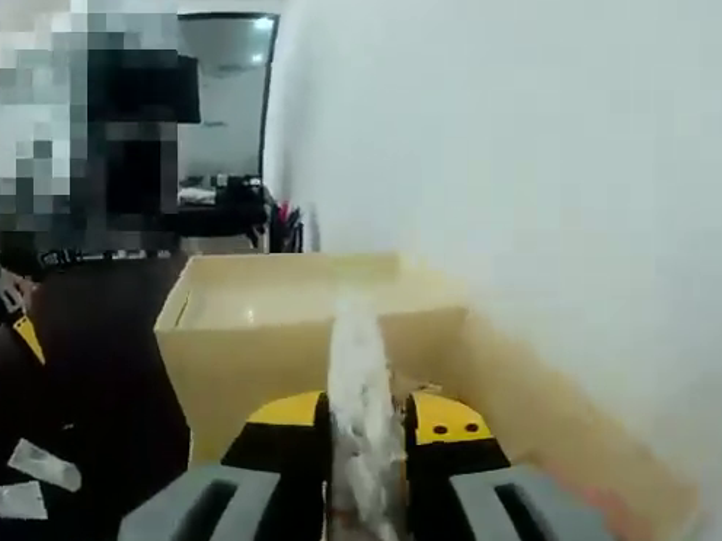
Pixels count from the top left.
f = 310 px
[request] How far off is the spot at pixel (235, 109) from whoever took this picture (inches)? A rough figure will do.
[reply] 84 in
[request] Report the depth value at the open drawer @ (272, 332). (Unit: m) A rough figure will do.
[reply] 0.18 m
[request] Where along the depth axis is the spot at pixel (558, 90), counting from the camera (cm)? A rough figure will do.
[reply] 13 cm
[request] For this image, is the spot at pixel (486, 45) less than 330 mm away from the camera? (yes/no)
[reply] yes
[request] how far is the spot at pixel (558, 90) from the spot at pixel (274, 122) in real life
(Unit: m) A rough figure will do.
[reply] 1.84 m
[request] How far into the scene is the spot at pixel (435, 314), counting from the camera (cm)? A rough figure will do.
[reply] 21 cm
